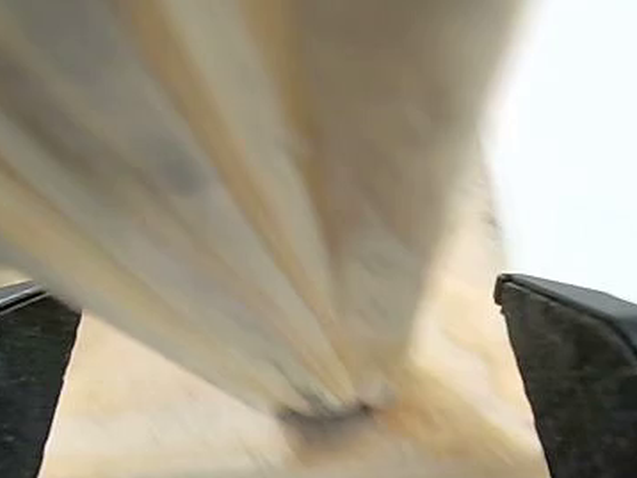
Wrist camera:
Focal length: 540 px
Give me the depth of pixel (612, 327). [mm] 70 mm.
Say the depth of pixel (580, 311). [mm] 76 mm.
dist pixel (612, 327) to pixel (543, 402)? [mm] 21 mm.
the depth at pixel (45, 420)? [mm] 81 mm.
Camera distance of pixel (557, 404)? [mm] 80 mm.
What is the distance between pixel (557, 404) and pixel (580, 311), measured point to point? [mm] 15 mm.
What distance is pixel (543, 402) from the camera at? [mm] 85 mm.
